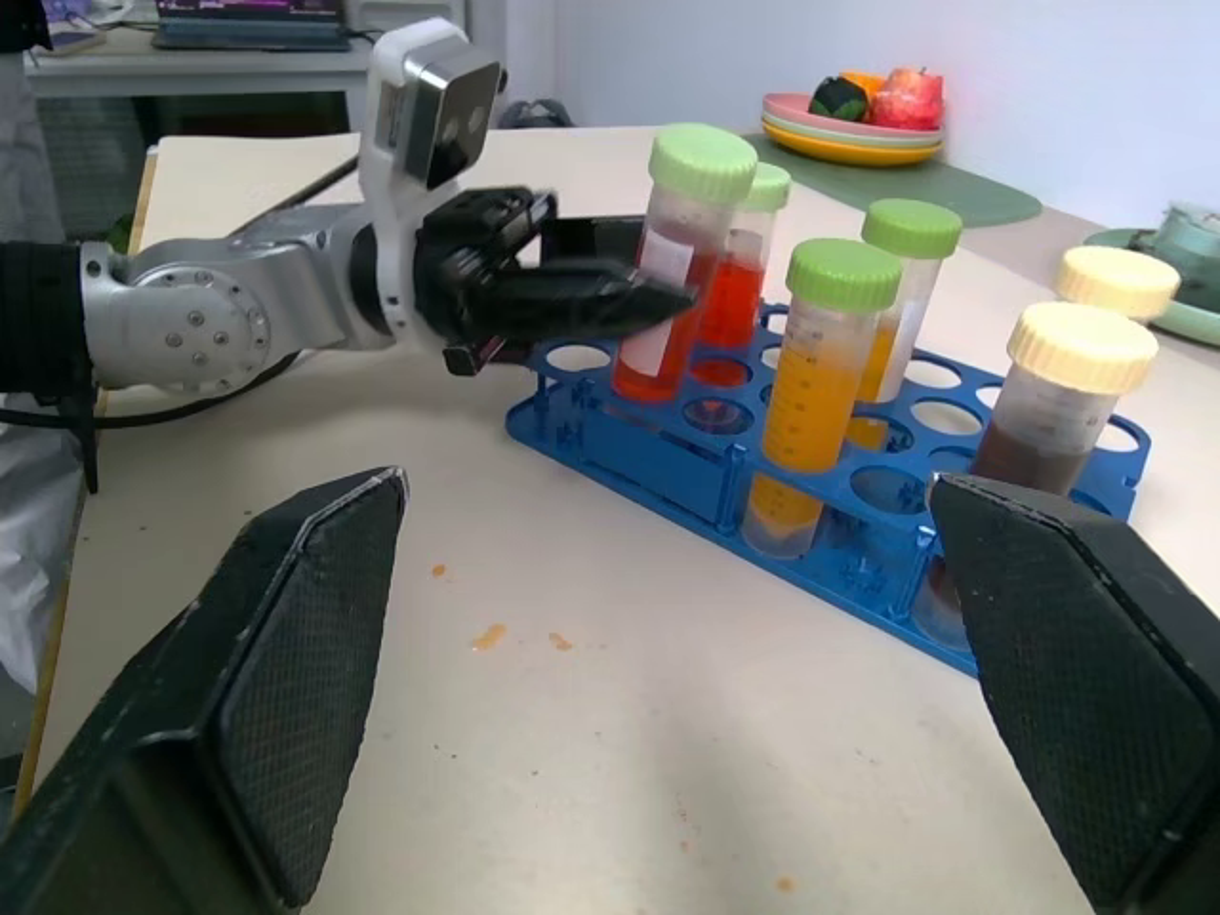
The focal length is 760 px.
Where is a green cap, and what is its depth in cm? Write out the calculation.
Location: (921, 229)
Edge pixels: (866, 220), (958, 238)
Size in the image = √((958 - 866)² + (238 - 220)²) = 94 px
Actual size ≈ 3.2 cm
Distance from the camera = focal length · actual size / size in the image = 760 · 3.2 / 94 = 25.9 cm
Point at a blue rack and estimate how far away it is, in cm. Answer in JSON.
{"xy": [683, 458], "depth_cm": 28.4}
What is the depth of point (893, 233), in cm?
26.6
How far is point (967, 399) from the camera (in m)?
0.314
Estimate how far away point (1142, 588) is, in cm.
6.7
